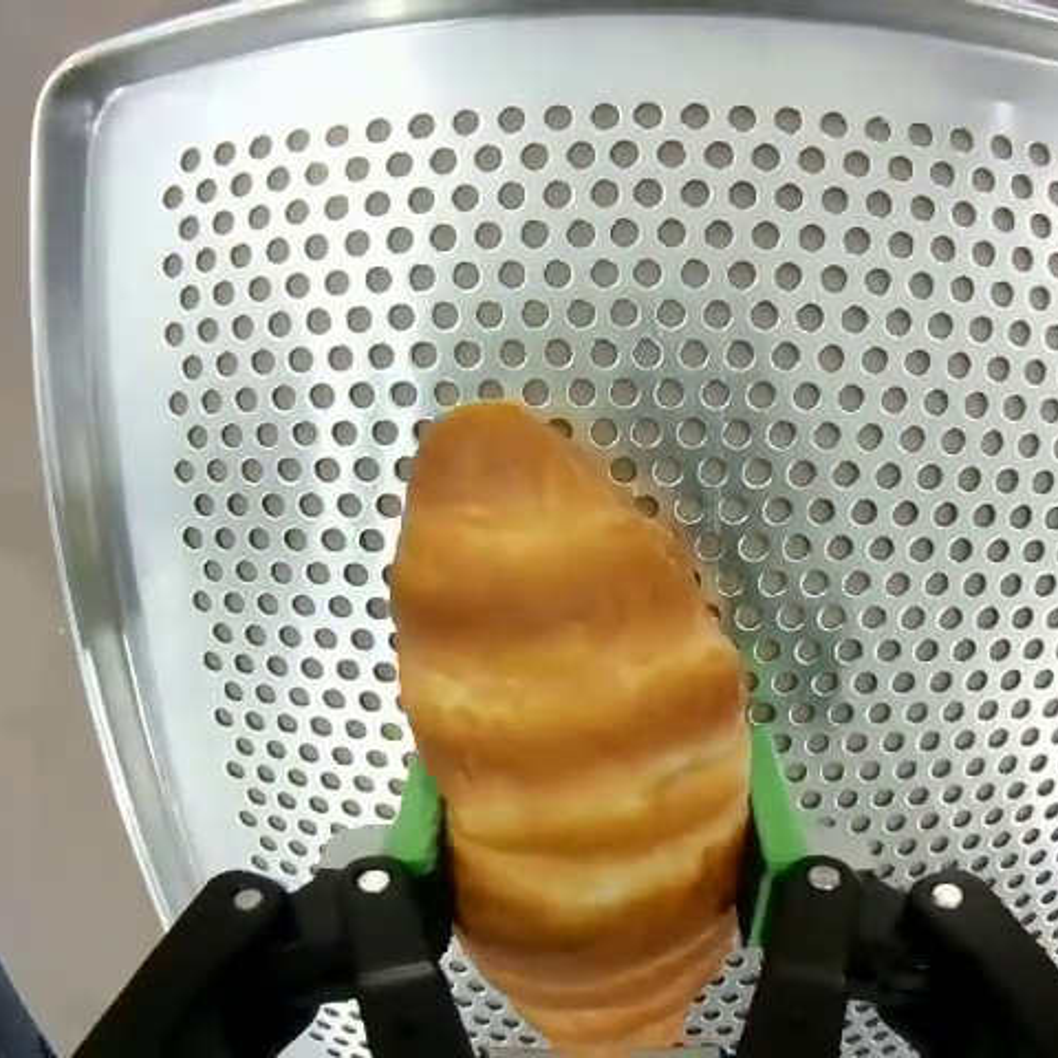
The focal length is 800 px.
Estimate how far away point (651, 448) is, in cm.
14.1
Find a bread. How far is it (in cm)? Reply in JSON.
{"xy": [574, 693], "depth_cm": 10.5}
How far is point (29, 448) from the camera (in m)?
0.15
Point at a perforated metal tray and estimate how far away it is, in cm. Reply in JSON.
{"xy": [911, 292], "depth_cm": 13.2}
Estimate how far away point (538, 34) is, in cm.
12.1
